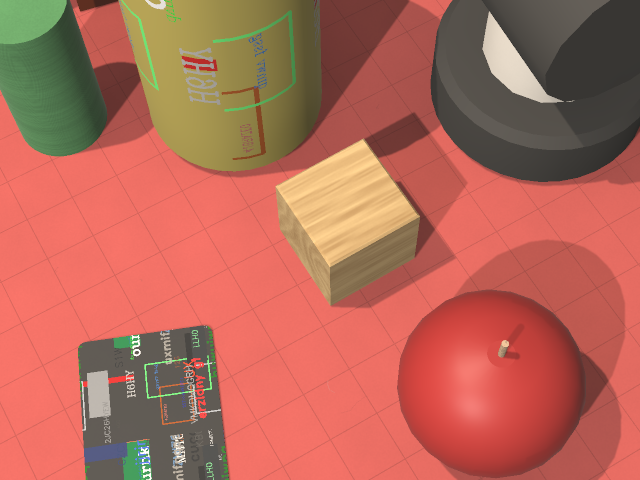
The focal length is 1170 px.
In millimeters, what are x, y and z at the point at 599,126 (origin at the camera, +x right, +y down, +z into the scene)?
(112, -45, 468)

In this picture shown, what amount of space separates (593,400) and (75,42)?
245 mm

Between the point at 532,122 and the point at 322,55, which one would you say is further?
the point at 322,55

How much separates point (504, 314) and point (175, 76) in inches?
5.89

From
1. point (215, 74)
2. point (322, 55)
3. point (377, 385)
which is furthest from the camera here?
point (322, 55)

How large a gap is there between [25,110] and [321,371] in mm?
160

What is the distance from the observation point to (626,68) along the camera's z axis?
1.445ft

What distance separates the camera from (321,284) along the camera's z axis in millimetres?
468

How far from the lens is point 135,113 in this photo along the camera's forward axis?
515 millimetres

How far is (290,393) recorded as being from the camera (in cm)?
45.9

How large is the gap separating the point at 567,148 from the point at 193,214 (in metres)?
0.157

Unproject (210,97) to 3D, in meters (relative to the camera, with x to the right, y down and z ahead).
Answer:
(-0.041, -0.054, 0.442)

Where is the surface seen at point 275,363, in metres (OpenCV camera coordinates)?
(-0.018, 0.049, 0.464)

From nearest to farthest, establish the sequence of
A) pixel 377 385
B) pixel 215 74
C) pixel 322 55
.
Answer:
1. pixel 215 74
2. pixel 377 385
3. pixel 322 55

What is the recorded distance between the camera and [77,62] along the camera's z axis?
0.462m

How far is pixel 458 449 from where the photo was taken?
40.3cm

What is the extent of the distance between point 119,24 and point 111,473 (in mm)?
209

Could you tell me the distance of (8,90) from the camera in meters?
0.463

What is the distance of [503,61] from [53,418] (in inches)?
8.92

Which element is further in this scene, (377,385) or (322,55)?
(322,55)

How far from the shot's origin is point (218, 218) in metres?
0.492

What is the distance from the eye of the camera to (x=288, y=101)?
462mm
